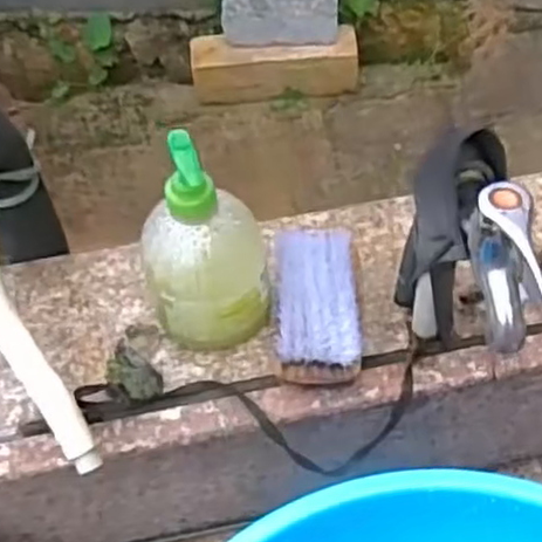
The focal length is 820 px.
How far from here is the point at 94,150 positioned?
1444 millimetres

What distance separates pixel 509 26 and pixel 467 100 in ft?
0.45

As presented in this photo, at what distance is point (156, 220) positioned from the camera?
1.823 ft

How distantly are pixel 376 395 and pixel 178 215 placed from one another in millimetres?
185

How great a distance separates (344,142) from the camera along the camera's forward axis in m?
1.44

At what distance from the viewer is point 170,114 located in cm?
143.0

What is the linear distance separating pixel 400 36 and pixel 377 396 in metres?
0.98

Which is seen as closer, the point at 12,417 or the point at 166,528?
the point at 12,417

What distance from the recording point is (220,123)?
1.42 meters

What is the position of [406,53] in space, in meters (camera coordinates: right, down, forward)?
(0.230, -0.360, 1.435)

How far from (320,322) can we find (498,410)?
184mm

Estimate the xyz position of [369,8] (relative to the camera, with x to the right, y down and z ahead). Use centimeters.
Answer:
(16.2, -41.9, 140.1)

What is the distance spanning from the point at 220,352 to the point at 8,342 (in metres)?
0.15

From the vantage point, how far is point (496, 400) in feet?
2.09

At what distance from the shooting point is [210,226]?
544mm

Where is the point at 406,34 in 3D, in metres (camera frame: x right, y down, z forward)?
(0.228, -0.387, 1.424)

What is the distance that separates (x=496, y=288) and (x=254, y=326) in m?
0.24

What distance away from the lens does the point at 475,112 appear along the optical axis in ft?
4.71

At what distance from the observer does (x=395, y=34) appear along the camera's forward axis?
142.3 cm
